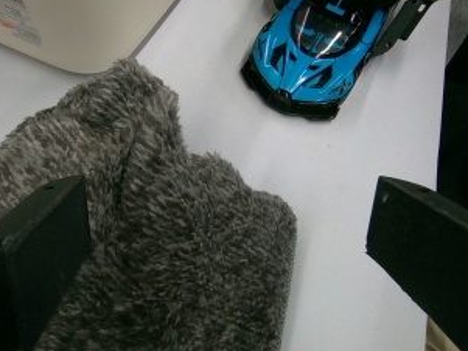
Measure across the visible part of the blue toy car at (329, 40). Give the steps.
True span: about 6.4 cm
Edges: (277, 12), (366, 60)
Apparent span = sqrt((366 - 277)^2 + (60 - 12)^2) = 101 px
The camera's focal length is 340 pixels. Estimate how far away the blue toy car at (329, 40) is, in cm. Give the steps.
Distance from the camera = focal length * true span / apparent span = 340 * 6.4 / 101 = 21.5 cm
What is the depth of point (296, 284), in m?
0.170
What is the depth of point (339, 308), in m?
0.166
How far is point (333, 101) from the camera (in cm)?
20.2
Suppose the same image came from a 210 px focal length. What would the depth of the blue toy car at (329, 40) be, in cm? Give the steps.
Distance from the camera = focal length * true span / apparent span = 210 * 6.4 / 101 = 13.3 cm
